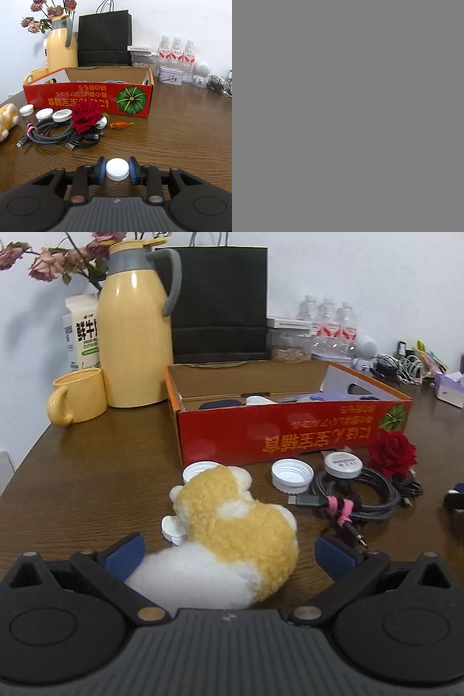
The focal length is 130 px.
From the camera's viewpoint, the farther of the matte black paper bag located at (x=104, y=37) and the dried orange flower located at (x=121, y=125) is the matte black paper bag.
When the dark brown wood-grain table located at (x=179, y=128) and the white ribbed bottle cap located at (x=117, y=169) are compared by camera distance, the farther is the dark brown wood-grain table.
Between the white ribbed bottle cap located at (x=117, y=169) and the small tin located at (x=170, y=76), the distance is 0.52 m.
